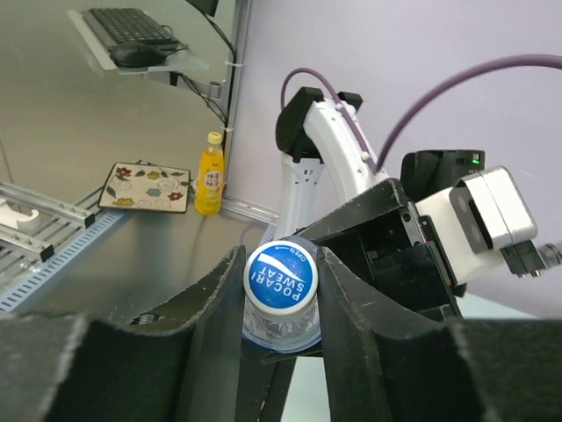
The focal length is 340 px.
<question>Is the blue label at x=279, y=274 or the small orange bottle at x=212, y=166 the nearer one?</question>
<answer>the blue label</answer>
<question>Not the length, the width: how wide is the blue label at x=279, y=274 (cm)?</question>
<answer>2.4 cm</answer>
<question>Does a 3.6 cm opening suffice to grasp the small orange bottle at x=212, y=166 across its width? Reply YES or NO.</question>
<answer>NO</answer>
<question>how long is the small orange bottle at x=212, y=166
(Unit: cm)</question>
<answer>21.7 cm</answer>
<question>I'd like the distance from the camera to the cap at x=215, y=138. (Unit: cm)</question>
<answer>80.7 cm</answer>
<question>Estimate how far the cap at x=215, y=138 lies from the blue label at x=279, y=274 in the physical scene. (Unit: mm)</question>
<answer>723 mm</answer>
